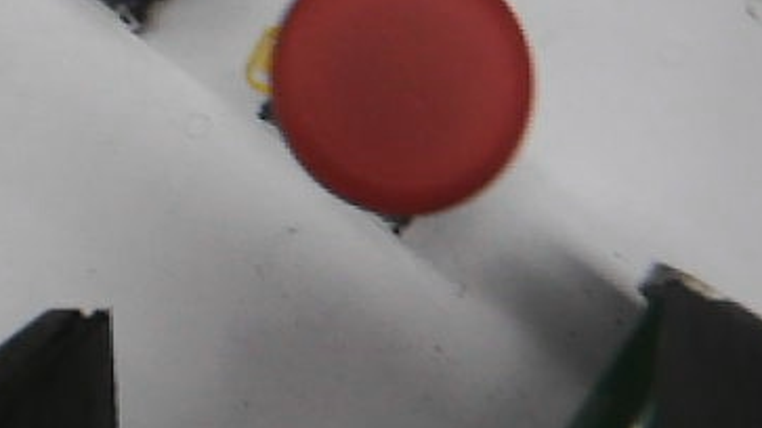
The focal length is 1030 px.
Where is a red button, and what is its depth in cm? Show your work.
Pixel: (404, 59)
Edges: (271, 82), (532, 82)
Apparent size = 532 - 271 = 261 px
Real size ≈ 3.8 cm
Depth = focal length × real size / apparent size = 1030 × 3.8 / 261 = 15.0 cm
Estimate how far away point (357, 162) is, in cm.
14.6
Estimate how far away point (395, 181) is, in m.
0.15
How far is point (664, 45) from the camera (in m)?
0.23
